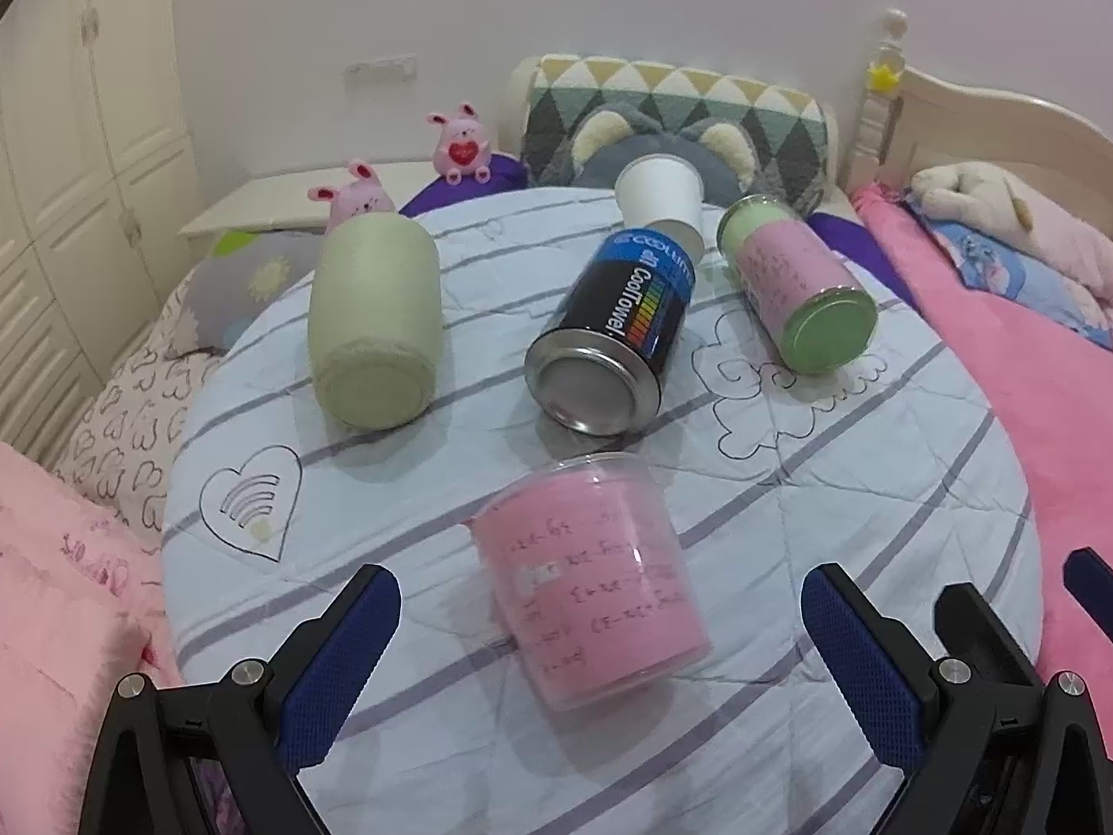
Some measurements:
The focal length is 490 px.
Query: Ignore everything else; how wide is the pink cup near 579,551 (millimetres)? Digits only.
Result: 59
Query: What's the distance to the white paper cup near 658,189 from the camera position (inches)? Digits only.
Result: 12.6
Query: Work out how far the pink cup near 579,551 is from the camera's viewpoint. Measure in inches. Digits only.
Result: 5.3
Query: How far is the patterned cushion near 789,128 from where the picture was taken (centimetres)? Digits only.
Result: 83.3
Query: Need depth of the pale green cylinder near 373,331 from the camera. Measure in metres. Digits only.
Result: 0.195
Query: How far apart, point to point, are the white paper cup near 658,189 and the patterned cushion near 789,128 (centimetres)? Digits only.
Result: 78.2
